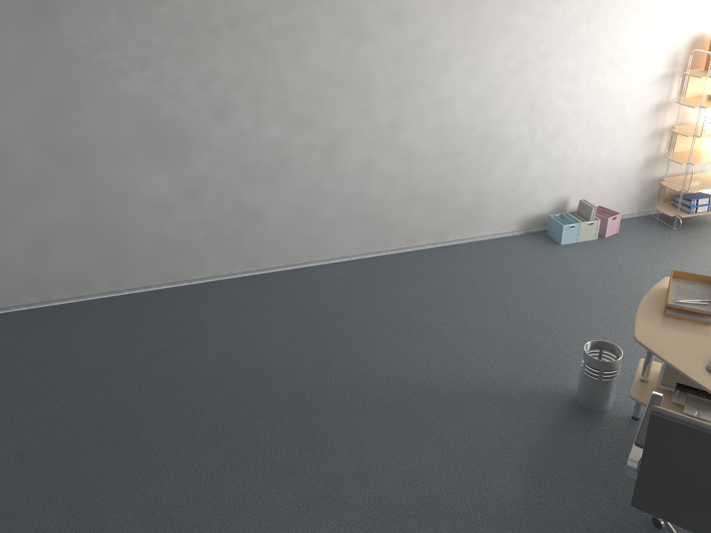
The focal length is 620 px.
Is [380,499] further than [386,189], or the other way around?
[386,189]

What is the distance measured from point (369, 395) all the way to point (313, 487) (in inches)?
30.6

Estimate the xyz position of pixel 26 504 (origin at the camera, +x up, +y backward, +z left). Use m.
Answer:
(-1.22, -3.16, 1.69)

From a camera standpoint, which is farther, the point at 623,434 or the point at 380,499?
the point at 623,434

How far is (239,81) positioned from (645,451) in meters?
3.62

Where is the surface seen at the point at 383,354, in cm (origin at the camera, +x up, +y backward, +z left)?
(-60, -418, -19)

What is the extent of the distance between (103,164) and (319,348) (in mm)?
2115

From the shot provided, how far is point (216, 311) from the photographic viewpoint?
4747 mm

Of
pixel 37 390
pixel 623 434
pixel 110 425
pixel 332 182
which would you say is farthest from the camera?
pixel 332 182

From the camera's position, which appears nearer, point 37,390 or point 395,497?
point 395,497

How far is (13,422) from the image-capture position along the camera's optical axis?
3.72 metres

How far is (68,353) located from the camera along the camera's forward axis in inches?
171

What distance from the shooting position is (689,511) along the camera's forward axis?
2265 mm

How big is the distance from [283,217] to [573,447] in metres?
2.87

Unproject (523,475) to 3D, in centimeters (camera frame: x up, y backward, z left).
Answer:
(-109, -320, -87)

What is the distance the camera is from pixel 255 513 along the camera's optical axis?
10.0ft

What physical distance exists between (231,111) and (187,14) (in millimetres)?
724

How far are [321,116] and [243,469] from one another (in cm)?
274

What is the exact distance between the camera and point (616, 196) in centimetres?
586

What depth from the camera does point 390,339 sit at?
4.34 m

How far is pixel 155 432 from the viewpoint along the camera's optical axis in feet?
11.8

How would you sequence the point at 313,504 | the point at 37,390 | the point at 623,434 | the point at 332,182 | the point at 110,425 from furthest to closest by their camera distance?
the point at 332,182 > the point at 37,390 > the point at 110,425 > the point at 623,434 > the point at 313,504

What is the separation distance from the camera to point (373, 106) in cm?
488
